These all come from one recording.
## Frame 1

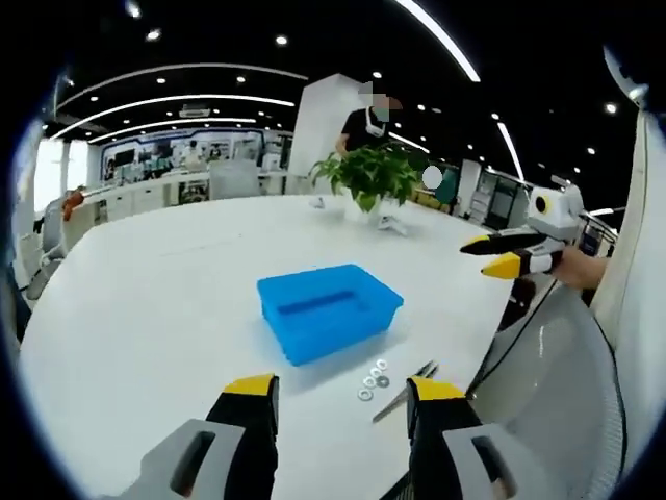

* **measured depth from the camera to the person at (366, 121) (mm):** 1379
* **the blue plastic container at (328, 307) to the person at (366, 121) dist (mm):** 1598
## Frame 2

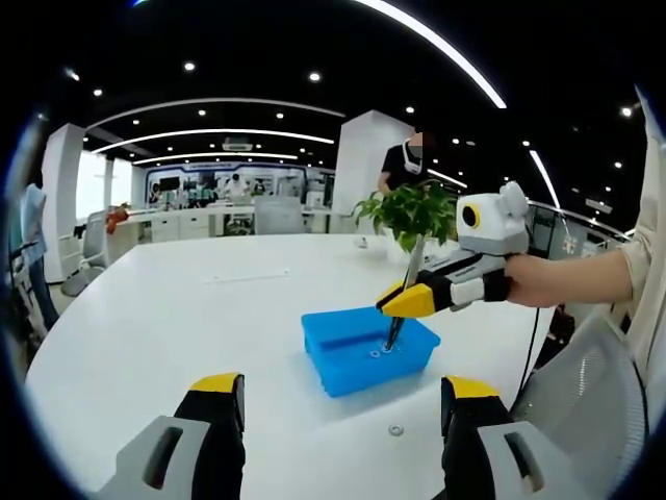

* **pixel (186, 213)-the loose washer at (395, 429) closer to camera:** loose washer at (395, 429)
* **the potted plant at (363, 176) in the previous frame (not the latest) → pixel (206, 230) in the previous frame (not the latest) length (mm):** 518
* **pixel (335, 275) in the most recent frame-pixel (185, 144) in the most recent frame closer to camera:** pixel (335, 275) in the most recent frame
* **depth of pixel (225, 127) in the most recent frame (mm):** 3193
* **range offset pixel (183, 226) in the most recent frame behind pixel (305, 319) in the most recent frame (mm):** 1624
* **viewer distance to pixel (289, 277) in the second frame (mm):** 572
